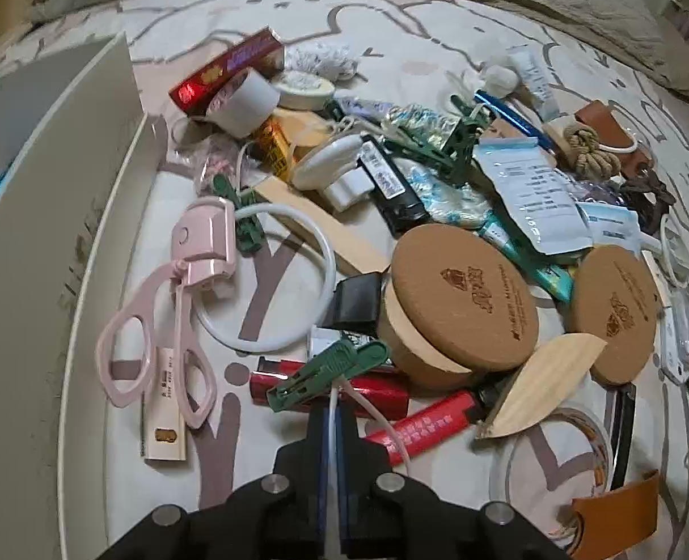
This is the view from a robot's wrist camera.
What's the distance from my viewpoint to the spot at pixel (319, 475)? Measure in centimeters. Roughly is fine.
8 centimeters.
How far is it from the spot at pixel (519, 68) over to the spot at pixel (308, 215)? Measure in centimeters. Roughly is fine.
31 centimeters.
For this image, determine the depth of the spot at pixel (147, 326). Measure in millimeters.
137 millimeters.
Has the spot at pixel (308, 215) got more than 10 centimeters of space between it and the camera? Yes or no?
Yes.
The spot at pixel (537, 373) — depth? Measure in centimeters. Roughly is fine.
16 centimeters.
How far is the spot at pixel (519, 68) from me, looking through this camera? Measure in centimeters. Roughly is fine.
30 centimeters.
